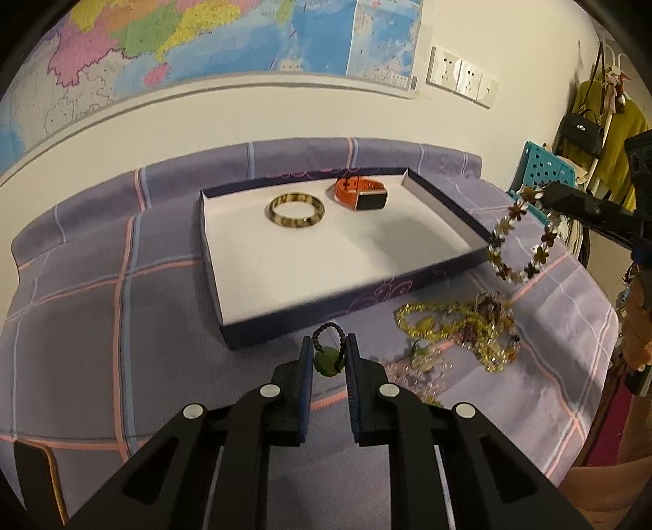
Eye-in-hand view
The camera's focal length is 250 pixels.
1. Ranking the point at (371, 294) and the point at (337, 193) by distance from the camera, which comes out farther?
point at (337, 193)
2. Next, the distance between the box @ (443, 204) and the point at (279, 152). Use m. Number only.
0.250
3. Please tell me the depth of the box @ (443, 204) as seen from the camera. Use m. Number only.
0.305
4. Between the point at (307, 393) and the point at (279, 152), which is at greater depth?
point at (279, 152)
